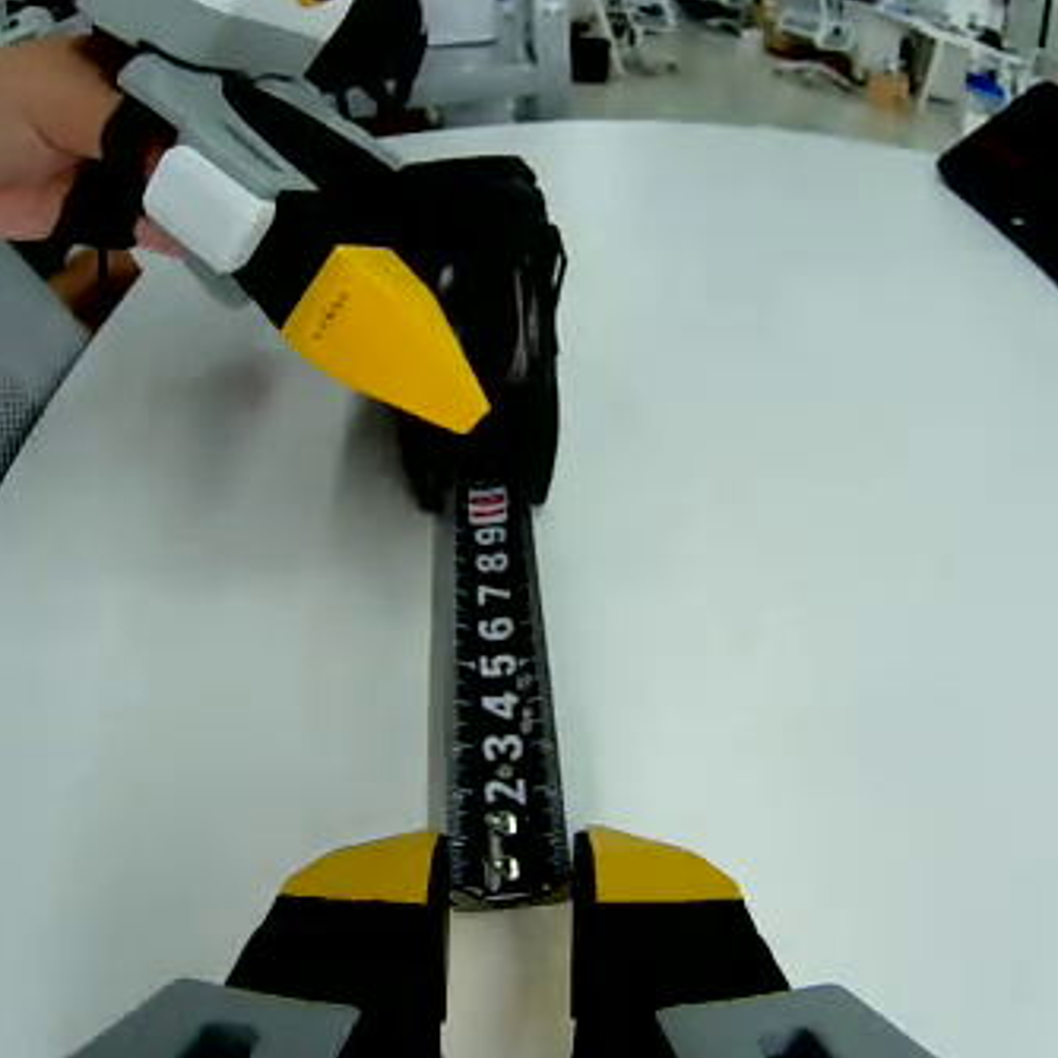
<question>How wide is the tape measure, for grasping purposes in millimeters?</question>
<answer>19mm</answer>
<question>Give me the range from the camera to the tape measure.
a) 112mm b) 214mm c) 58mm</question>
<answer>a</answer>
